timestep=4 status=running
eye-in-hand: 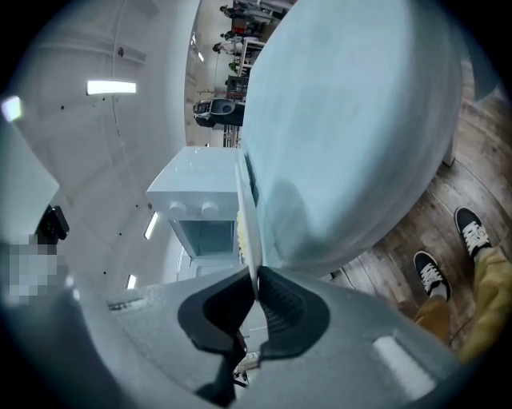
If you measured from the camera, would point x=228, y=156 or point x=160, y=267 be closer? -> point x=228, y=156
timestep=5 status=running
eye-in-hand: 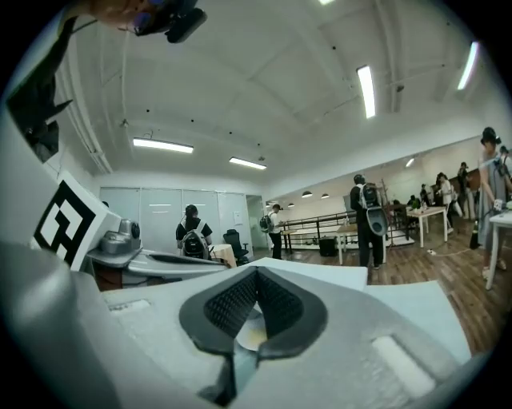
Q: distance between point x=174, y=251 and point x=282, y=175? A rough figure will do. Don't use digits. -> four hundred twenty-one centimetres
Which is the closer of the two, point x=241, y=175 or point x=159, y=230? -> point x=159, y=230
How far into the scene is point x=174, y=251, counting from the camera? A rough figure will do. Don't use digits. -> two hundred fifty-eight centimetres
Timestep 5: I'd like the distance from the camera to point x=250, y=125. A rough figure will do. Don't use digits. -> two hundred seventy-eight centimetres
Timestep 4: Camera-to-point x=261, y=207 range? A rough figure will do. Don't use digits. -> twenty-seven centimetres
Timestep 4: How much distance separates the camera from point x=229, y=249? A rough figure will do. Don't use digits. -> fifty-seven centimetres
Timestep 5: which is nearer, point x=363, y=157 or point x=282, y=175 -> point x=363, y=157
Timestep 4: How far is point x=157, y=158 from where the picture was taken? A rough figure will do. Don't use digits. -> three hundred seven centimetres
